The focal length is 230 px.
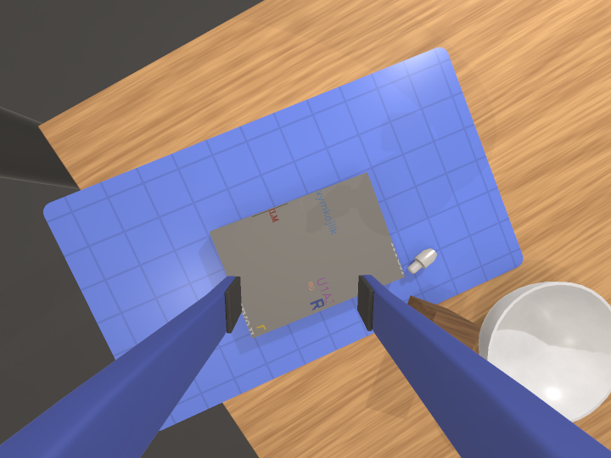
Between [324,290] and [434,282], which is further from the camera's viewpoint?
[434,282]

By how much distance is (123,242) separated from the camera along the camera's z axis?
0.242 metres

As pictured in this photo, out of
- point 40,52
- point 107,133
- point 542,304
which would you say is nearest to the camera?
point 107,133

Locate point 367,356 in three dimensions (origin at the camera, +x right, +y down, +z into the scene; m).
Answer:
(0.071, 0.147, 0.265)

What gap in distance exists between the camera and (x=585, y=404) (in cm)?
23.9

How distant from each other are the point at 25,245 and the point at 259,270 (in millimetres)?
1175

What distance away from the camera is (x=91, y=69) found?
85.0cm

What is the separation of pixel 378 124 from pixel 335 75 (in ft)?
0.230

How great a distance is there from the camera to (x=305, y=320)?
257 mm

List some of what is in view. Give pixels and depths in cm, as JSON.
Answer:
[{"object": "book", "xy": [307, 254], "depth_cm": 23.8}, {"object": "plug", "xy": [423, 260], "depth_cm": 24.8}, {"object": "bowl", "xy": [552, 344], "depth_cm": 27.0}]

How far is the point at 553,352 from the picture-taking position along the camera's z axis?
269mm

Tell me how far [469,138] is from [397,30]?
14.4 cm

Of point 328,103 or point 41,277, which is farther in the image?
point 41,277

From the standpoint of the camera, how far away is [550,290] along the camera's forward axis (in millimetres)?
252

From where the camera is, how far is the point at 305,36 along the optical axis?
24.8 cm

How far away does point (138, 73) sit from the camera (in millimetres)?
238

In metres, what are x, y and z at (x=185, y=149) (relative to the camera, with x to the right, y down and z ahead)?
(-0.127, -0.084, 0.242)

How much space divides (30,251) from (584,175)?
4.873 ft
